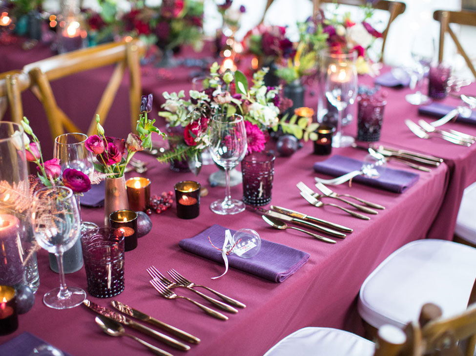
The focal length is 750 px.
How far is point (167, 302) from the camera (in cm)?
122.8
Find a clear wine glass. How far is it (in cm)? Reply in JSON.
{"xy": [57, 238], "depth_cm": 116.9}
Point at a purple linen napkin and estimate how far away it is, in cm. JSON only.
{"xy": [257, 264], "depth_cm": 129.4}
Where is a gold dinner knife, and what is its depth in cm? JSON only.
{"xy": [154, 322], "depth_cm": 117.3}
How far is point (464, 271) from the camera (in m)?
1.692
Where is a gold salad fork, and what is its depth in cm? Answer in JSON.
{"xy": [175, 284], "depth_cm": 126.7}
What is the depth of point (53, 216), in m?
1.158
